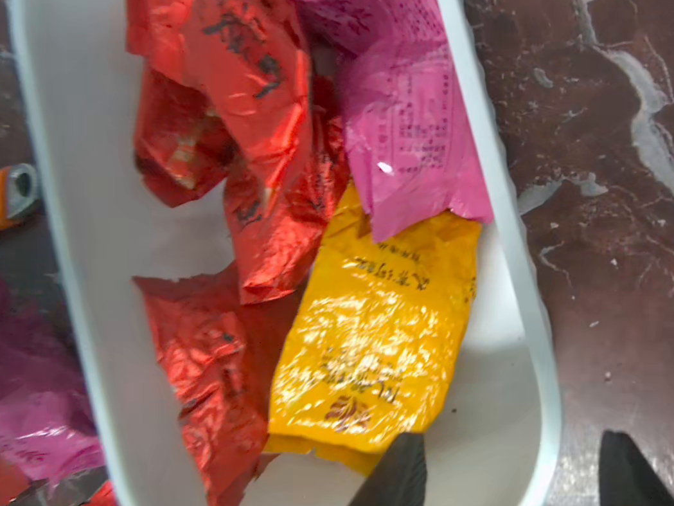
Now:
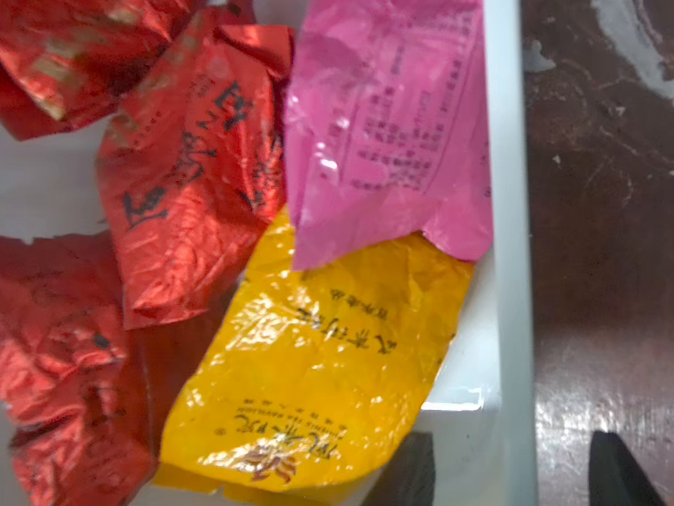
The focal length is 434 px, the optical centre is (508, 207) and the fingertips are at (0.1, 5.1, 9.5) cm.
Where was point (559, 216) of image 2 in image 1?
[618, 305]
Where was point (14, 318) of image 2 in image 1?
[173, 325]
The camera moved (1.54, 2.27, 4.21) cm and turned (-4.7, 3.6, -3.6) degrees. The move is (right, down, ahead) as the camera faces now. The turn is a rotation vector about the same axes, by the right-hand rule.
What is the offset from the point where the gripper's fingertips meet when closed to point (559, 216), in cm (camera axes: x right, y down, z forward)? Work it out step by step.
Match in image 1: (618, 305)
Lens distortion: small, but non-square pixels can throw off triangulation
Depth by eye ~ 14.0 cm
Right of the camera = (x - centre x) * depth / focal length = (559 - 508) * 14.0 / 434 = 1.6 cm
Down from the camera = (y - centre y) * depth / focal length = (216 - 207) * 14.0 / 434 = 0.3 cm
From the fingertips = (right, down, depth) - fingertips = (1.6, 0.3, 14.0) - (0.1, 5.1, 9.5) = (1.5, -4.8, 4.5) cm
Between the fingers? no
